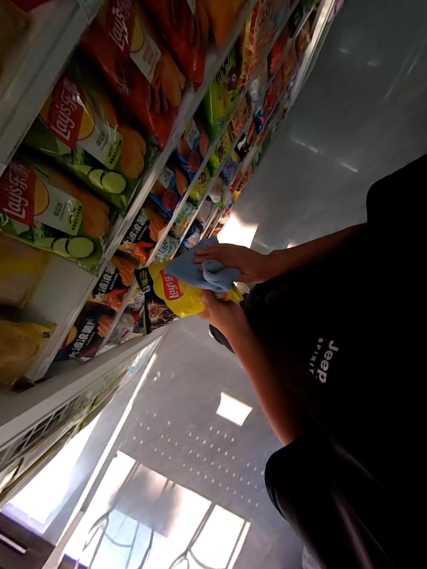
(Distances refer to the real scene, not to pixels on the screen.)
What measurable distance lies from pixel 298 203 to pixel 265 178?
338 millimetres

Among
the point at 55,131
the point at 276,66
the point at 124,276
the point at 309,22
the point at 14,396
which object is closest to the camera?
the point at 55,131

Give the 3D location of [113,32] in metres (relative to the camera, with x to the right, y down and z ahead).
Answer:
(-0.145, -0.365, 0.287)

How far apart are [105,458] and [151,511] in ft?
1.634

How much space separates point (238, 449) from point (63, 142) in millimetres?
1889

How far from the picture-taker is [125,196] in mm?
386

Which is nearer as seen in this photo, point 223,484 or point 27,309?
point 27,309

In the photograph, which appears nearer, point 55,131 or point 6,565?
point 55,131

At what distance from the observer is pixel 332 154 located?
1.873 m

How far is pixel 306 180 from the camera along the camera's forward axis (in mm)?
1832

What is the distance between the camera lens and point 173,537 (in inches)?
55.46

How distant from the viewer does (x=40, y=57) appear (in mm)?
205

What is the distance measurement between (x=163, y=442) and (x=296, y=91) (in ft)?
8.763

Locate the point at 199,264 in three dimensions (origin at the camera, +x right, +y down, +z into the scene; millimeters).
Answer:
(-30, -42, 428)

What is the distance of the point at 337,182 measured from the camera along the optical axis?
74.91 inches

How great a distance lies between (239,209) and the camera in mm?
1557

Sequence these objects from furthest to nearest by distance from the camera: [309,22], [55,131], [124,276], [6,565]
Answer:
[6,565] > [309,22] > [124,276] > [55,131]

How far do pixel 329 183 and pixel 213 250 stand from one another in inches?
80.45

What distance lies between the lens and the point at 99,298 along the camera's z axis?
0.516 metres

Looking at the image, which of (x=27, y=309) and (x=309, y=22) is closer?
(x=27, y=309)

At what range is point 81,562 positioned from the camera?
1330 millimetres

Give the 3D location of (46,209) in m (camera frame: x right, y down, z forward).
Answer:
(-0.256, -0.114, 0.303)

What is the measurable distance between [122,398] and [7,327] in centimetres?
141.9
